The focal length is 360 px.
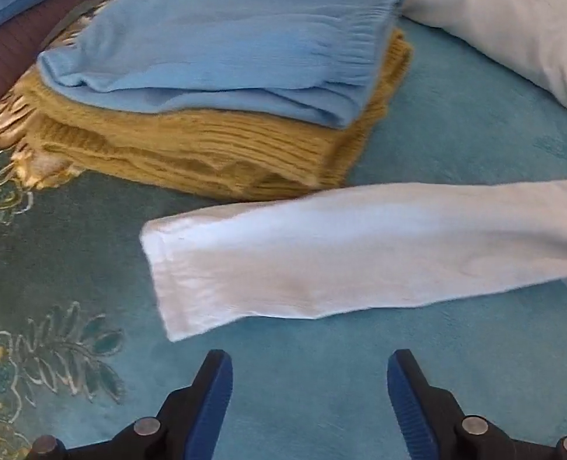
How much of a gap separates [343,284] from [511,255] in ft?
0.37

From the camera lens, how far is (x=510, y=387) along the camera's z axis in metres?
0.17

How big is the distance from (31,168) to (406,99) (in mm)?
332

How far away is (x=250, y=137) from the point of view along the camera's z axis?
185mm

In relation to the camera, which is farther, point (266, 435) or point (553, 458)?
point (266, 435)

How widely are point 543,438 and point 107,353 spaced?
0.912 feet

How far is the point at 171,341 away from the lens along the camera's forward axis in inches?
7.61

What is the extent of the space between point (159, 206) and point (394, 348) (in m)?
0.17

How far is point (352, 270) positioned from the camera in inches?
7.93

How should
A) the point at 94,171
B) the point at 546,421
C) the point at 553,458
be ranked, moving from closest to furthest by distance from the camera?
the point at 553,458
the point at 546,421
the point at 94,171

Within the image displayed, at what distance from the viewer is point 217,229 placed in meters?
0.20

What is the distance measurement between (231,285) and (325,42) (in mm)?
142

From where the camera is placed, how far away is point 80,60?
0.20m

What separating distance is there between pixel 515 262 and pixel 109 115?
0.918 ft

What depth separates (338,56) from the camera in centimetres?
16.9

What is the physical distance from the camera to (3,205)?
25.2 centimetres

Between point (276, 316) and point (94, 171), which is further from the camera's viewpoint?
point (94, 171)

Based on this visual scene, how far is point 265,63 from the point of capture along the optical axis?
18.0 centimetres

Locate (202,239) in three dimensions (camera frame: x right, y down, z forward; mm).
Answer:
(-47, 5, 202)

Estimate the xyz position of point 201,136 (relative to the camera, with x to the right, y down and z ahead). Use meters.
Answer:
(-0.044, -0.050, 0.184)

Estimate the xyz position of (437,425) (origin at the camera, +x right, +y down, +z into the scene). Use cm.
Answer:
(3.7, 4.6, 7.0)

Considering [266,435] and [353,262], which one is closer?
[266,435]

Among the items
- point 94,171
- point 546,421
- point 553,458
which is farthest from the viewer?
point 94,171
